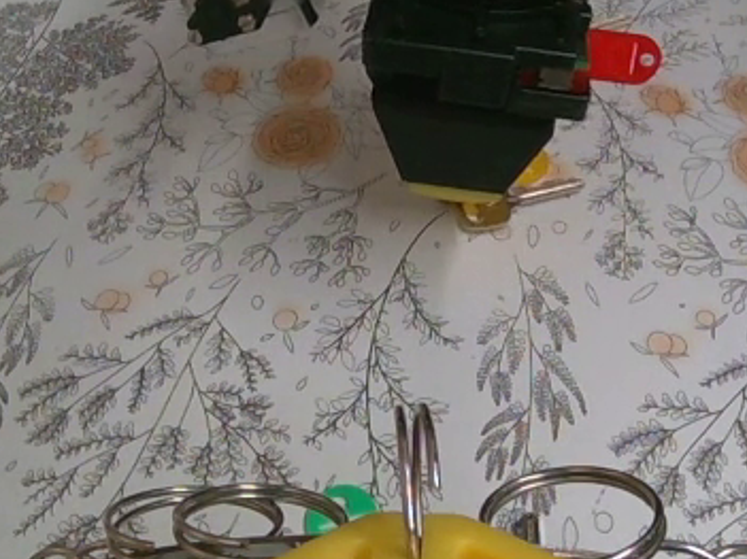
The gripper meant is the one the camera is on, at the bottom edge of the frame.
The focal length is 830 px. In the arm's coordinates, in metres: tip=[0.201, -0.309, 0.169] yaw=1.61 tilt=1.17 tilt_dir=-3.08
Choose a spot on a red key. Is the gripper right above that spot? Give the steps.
Red key: at (620, 58)
Going straight down, the gripper lands: below the picture
Offset right in the picture ≈ 0.088 m
Offset up in the picture ≈ 0.274 m
Picture right, in the arm's axes = (cos(yaw), sin(yaw)) = (cos(1.61), sin(1.61)) = (-0.039, 0.999)
Picture up, in the arm's axes = (-sin(yaw), cos(yaw)) = (-0.999, -0.039)
Move = offset right × picture right + offset up × picture up = 0.088 × (-0.039, 0.999) + 0.274 × (-0.999, -0.039) = (-0.277, 0.077) m
New position = tip + move = (0.201, -0.309) + (-0.277, 0.077) = (-0.076, -0.232) m
Length of the move = √((-0.277)² + 0.077²) = 0.288 m
Lined up (within 0.02 m)? 0.288 ≥ 0.02, so no
